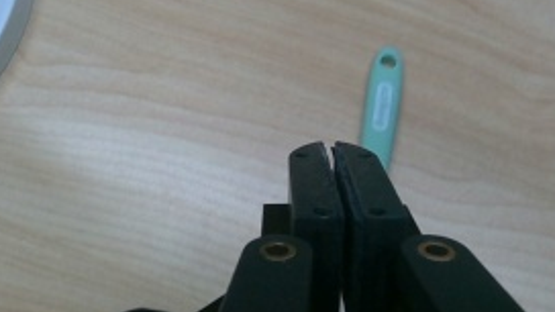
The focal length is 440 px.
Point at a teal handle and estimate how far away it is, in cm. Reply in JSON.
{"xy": [380, 117], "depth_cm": 19.8}
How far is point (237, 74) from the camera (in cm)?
21.2
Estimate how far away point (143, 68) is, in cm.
21.5
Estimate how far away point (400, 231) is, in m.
0.077
